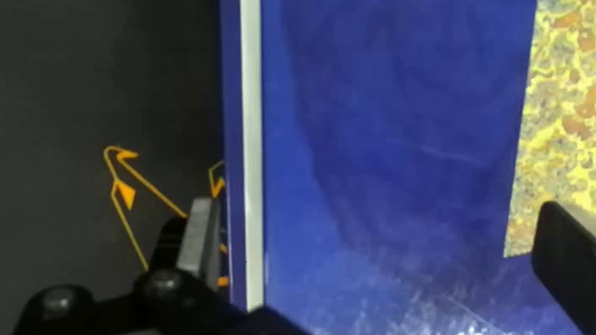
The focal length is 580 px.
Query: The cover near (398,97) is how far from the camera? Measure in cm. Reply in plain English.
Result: That's 14.3 cm.
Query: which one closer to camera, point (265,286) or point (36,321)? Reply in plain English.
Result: Should be point (36,321).
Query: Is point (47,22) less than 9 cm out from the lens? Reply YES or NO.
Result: NO
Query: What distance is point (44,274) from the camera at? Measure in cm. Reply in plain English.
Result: Depth: 16.1 cm.
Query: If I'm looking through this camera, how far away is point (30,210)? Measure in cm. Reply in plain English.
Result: 15.4 cm or so.
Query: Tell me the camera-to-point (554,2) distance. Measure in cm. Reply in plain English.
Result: About 15.2 cm from the camera.
